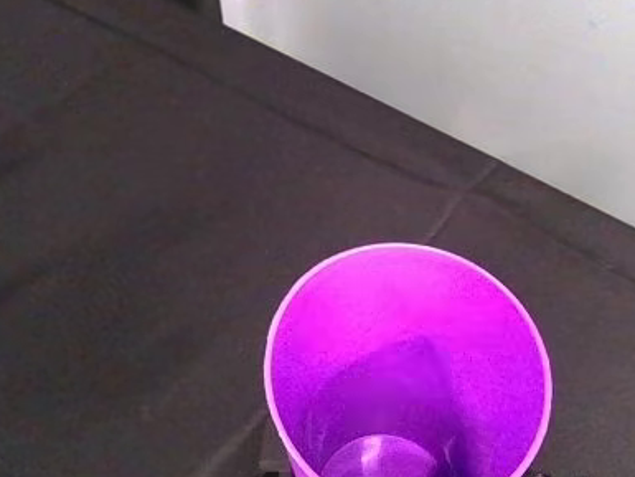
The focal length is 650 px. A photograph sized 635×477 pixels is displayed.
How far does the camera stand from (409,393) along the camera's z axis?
0.620 ft

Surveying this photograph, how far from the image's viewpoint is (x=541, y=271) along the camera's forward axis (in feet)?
1.11

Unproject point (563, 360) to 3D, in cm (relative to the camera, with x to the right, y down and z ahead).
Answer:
(11.7, 5.8, 30.5)

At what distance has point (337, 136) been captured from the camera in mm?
420

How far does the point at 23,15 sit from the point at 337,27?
39.4 centimetres

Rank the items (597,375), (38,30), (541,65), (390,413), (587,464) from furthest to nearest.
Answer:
(541,65)
(38,30)
(597,375)
(587,464)
(390,413)

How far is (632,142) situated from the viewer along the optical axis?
0.61 meters

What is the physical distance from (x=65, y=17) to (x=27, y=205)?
215mm

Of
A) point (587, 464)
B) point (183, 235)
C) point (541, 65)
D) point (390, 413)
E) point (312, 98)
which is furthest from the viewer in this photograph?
point (541, 65)

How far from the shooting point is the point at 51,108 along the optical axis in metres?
0.45

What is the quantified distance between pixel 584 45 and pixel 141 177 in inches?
16.90

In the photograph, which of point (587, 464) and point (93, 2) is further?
point (93, 2)

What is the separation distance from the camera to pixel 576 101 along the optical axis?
63.2 centimetres

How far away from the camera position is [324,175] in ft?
1.30

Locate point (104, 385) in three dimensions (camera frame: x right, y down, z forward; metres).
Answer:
(-0.098, 0.068, 0.307)

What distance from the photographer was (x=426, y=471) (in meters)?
0.20

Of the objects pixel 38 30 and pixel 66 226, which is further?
pixel 38 30

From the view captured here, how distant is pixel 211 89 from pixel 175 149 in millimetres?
64

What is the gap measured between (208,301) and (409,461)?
0.16 m

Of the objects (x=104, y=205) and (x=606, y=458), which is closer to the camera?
(x=606, y=458)

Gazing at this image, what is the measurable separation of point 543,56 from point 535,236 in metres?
0.34

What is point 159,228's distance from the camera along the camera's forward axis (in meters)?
0.37

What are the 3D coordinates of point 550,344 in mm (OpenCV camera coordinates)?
(113, 51, 311)
